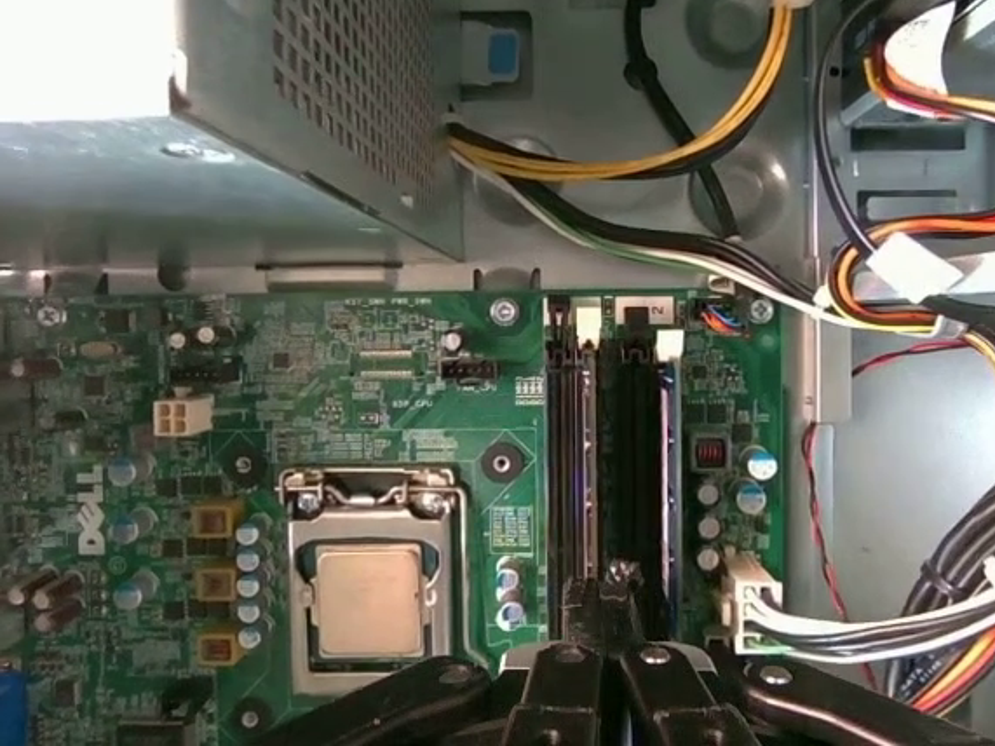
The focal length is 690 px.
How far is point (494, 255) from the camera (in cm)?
20.5
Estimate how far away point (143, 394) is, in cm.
19.9
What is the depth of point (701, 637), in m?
0.185
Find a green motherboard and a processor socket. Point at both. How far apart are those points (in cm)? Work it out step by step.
Green motherboard: pixel (351, 382), depth ≈ 19.8 cm
Processor socket: pixel (370, 579), depth ≈ 19.4 cm
Offset across the image ≈ 5.6 cm
Depth offset = 19.8 − 19.4 = 0.4 cm
Straight-line distance = √(offset across the image² + depth offset²) = √(5.6² + 0.4²) = 5.6 cm
